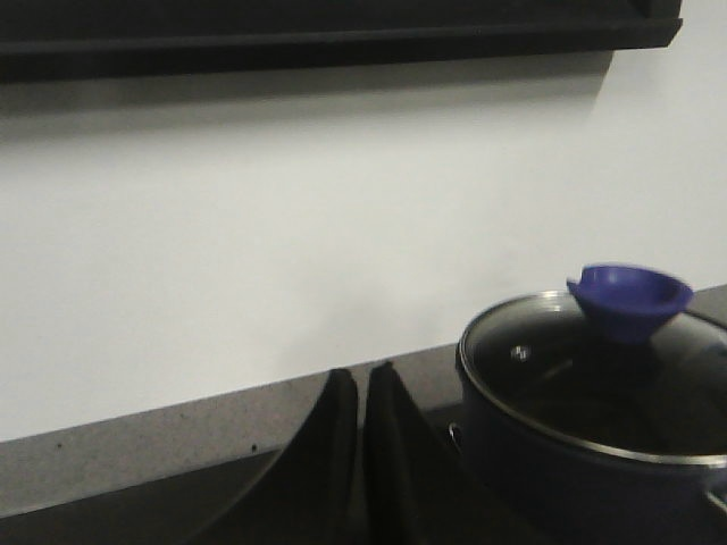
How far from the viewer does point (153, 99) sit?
426 millimetres

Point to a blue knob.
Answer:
[628, 299]

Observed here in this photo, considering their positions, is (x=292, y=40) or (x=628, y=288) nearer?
(x=628, y=288)

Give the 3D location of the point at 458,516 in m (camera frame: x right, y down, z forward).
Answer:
(0.011, 0.031, 0.067)

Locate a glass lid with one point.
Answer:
(590, 387)

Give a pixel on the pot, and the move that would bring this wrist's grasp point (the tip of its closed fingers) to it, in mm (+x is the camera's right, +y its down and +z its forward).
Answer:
(590, 454), offset (98, 55, 127)

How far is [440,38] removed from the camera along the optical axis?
1.387 feet

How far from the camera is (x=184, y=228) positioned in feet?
1.529

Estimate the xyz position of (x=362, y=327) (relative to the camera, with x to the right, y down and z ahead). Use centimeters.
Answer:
(-0.1, 7.9, 56.6)

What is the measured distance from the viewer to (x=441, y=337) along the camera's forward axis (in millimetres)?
604

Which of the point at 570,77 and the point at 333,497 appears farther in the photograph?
the point at 570,77

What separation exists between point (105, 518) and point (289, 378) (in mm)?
198

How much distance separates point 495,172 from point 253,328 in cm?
28.0

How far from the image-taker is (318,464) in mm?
77

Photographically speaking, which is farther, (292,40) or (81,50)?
(292,40)

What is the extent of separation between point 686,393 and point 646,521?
2.53 inches

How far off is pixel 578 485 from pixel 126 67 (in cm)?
34.9

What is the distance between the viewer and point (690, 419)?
255 millimetres

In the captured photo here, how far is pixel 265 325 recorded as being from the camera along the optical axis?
52.7 centimetres

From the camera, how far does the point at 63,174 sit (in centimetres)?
42.0
